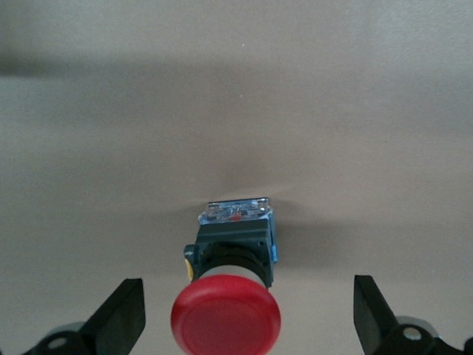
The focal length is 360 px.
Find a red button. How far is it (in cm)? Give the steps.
Pixel: (225, 316)
Endpoints: (171, 320), (280, 320)
Span in the image = 280 − 171 = 109 px
Physical span ≈ 3.8 cm
Depth = focal length × physical span ÷ span in the image = 360 × 3.8 ÷ 109 = 12.6 cm
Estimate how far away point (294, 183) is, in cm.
18.8
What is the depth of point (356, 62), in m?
0.171
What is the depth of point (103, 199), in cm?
18.7
